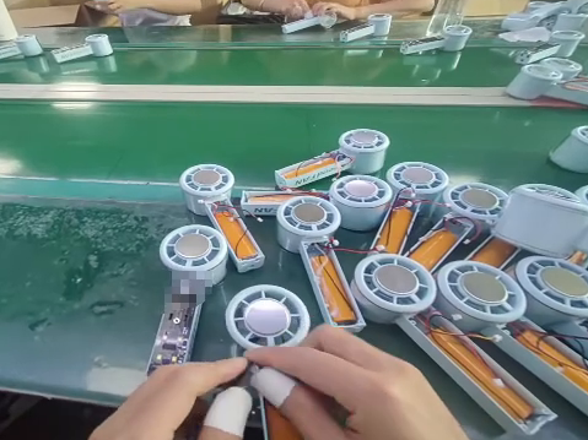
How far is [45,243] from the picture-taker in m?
0.40

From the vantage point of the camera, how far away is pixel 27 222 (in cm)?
41.7

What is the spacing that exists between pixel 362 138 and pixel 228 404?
39.8 cm

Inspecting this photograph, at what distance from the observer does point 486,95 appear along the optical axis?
0.76 metres

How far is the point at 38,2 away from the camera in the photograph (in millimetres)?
1480

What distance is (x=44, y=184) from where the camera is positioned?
1.531 feet

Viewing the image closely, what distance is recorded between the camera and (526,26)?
1.00 m

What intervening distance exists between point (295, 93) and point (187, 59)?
2.778 ft

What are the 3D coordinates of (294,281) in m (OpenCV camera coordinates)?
(-0.002, 0.075, 0.402)

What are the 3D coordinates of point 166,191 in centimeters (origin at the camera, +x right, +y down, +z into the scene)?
(-15.9, -4.6, 46.5)

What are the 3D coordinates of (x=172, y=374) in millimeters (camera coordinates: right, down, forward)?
(-63, 101, 212)

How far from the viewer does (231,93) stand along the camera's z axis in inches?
41.12

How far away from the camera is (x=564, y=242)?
0.36 metres

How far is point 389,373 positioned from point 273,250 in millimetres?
219

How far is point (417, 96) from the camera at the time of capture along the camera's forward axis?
0.82 meters
